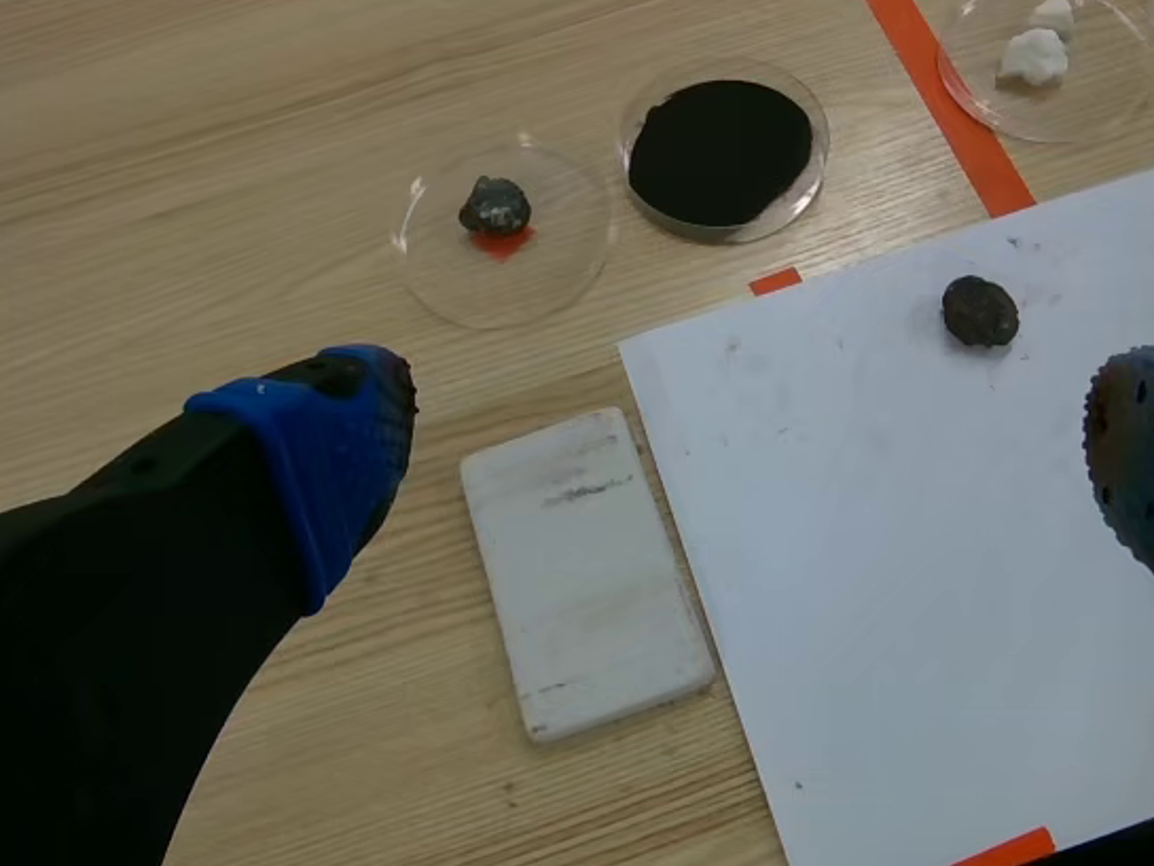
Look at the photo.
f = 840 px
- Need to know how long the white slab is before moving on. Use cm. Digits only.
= 10.2
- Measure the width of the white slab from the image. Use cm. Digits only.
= 6.3
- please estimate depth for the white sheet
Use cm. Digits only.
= 28.2
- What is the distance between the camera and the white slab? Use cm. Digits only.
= 28.3
